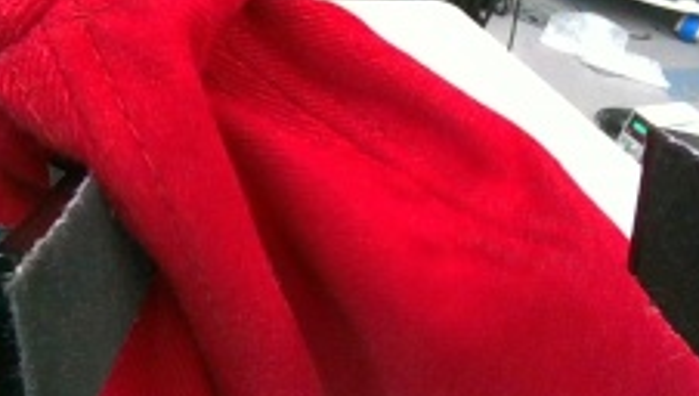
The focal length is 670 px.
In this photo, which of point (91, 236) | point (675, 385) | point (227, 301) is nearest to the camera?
point (91, 236)

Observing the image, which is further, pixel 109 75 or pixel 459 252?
pixel 459 252

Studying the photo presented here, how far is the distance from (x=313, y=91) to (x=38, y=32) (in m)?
0.05

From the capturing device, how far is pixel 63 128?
0.299 ft

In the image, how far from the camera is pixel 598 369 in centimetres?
11.9

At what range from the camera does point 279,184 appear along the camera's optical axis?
0.11m

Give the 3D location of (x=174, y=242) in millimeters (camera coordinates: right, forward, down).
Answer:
(-23, 89, 6)

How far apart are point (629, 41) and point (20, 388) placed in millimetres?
2939

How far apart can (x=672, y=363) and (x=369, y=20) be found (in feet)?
1.85

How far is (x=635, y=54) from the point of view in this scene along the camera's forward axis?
2.61 m

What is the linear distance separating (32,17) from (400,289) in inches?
2.71

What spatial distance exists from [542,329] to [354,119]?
0.156ft

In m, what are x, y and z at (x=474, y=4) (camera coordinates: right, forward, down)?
(0.280, 1.494, -0.435)

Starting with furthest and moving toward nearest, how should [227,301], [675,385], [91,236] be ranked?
[675,385], [227,301], [91,236]

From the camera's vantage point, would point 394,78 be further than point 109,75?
Yes

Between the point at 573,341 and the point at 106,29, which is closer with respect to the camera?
the point at 106,29

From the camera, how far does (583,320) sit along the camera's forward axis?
11.8cm

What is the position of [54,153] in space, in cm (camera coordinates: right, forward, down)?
(-4.3, 9.7, -0.7)

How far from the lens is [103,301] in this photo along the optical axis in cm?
8.0

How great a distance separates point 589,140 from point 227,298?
517 millimetres

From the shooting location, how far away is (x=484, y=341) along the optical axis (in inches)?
4.40

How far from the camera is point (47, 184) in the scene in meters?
0.10

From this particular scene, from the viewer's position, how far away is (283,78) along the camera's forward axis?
0.12 m
